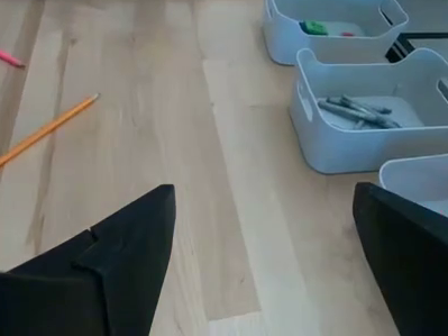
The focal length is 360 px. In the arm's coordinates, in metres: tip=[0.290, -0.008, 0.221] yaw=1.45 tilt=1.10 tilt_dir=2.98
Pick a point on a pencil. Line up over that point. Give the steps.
Pencil: pixel (63, 118)
Going straight down, the gripper lands: below the image
Gap right in the image ≈ -0.189 m
Gap up in the image ≈ 0.242 m
Image right, in the arm's axes = (cos(yaw), sin(yaw)) = (cos(1.45), sin(1.45)) = (0.121, 0.993)
Image up, in the arm's axes = (-sin(yaw), cos(yaw)) = (-0.993, 0.121)
Move = gap right × image right + gap up × image up = -0.189 × (0.121, 0.993) + 0.242 × (-0.993, 0.121) = (-0.263, -0.158) m
Goal = tip + move = (0.290, -0.008) + (-0.263, -0.158) = (0.027, -0.166) m
Distance to move = √((-0.263)² + (-0.158)²) = 0.307 m
Lined up before moving (within 0.02 m)? 0.307 ≥ 0.02, so no
